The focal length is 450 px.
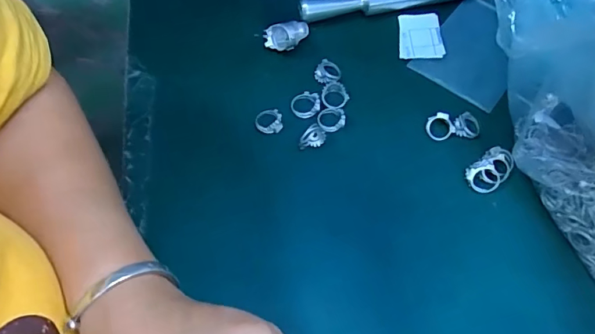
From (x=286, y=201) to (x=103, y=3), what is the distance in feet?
4.592

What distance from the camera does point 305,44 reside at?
0.401 metres

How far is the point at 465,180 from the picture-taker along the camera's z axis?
34.2 centimetres

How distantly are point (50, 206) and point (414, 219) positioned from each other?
23.6 cm

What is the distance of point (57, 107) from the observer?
0.855ft

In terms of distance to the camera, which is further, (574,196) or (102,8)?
(102,8)

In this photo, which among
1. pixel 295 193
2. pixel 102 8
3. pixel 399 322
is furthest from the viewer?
pixel 102 8

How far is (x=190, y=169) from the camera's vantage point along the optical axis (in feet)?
1.144

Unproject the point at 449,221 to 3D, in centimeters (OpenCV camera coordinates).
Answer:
(11.1, 4.0, 33.3)

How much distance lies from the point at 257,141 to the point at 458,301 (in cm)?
18.7

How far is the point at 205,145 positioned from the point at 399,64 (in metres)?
0.181

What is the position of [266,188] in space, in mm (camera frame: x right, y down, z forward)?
(-23, 16, 341)

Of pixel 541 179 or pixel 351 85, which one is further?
pixel 351 85

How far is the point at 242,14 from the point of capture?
43.6 centimetres

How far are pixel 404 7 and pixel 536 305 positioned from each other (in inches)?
10.69

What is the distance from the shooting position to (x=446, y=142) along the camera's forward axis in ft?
1.179

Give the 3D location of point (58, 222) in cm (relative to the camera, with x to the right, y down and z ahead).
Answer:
(-11.8, 2.7, 22.4)

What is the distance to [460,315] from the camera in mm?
305

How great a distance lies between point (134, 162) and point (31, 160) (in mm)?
110

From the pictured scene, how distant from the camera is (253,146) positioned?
356 mm

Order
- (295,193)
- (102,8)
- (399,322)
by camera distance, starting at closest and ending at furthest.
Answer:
1. (399,322)
2. (295,193)
3. (102,8)

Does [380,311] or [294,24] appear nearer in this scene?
[380,311]

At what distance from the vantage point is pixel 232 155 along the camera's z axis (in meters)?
0.354
